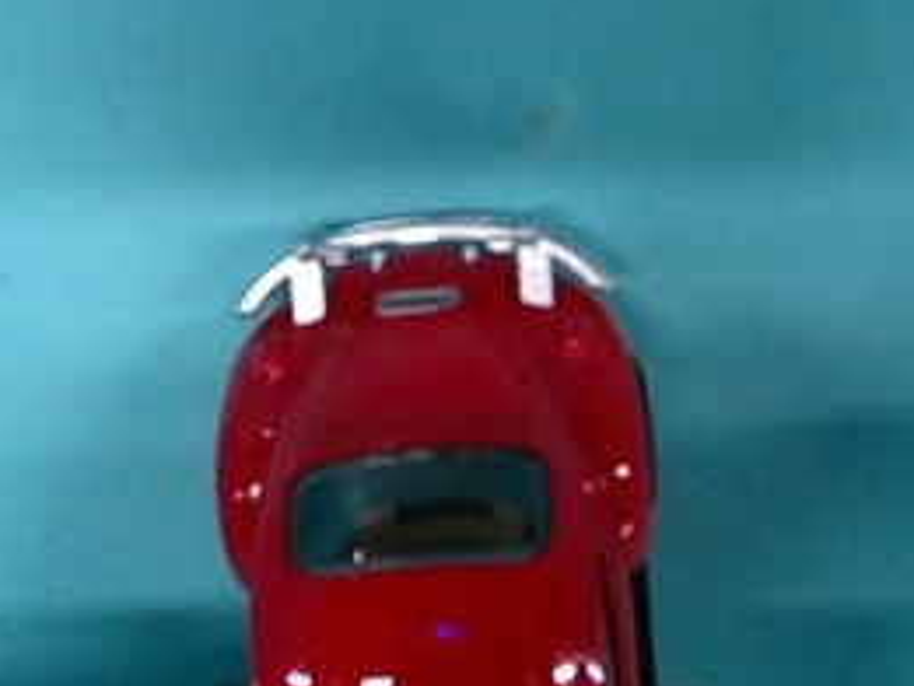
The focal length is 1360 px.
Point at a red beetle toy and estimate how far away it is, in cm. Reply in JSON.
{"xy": [435, 414], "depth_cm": 12.9}
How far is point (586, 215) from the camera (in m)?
0.155
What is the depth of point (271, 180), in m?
0.151
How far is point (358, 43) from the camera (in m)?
0.146
